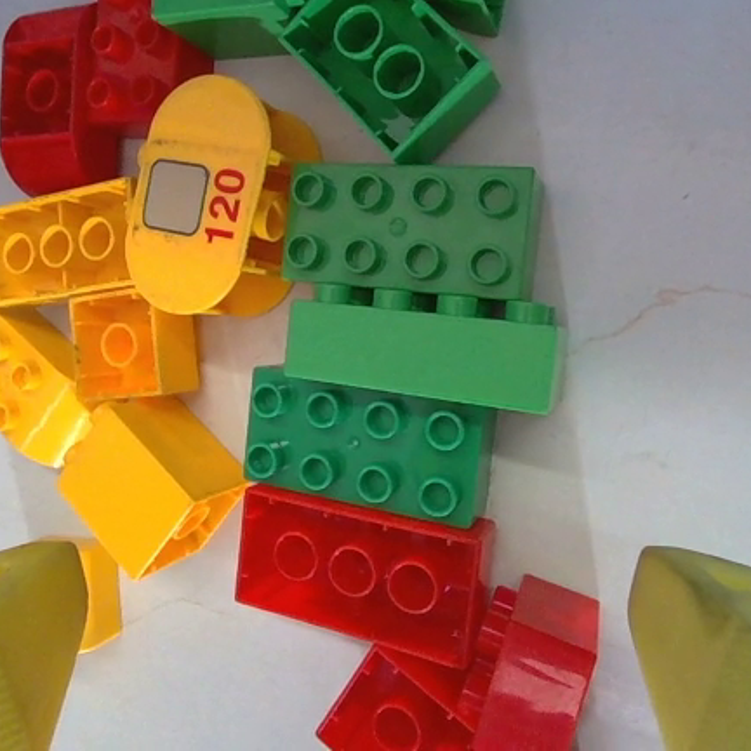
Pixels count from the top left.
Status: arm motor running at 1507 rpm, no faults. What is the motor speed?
1507 rpm

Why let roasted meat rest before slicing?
Resting helps the meat keep its juices when it is cut.

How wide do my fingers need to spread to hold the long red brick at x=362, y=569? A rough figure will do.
0.03 m

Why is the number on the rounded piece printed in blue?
The number on the rounded piece is printed in red, not blue.

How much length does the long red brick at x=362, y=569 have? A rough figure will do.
0.06 m

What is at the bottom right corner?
A yellowish gripper finger

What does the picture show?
Red, yellow and green toy building bricks lie on a pale surface, with two gripper fingers at the lower edges.

